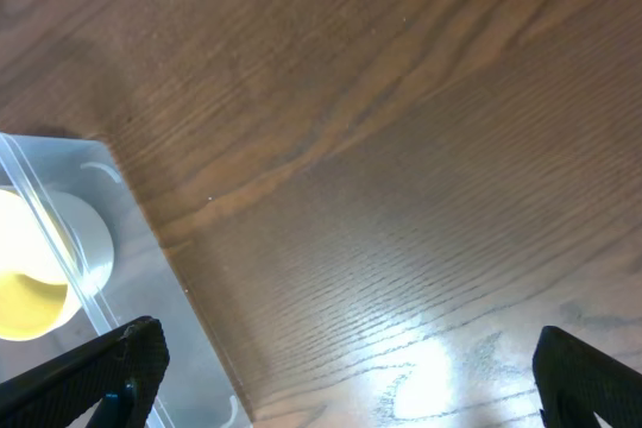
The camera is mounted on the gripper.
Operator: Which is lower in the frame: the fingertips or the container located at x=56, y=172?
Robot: The fingertips
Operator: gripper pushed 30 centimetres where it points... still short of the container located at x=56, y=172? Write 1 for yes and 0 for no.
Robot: 0
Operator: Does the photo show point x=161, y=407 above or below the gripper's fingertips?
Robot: Below
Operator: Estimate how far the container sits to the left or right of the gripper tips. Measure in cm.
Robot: Left by 20.7 centimetres
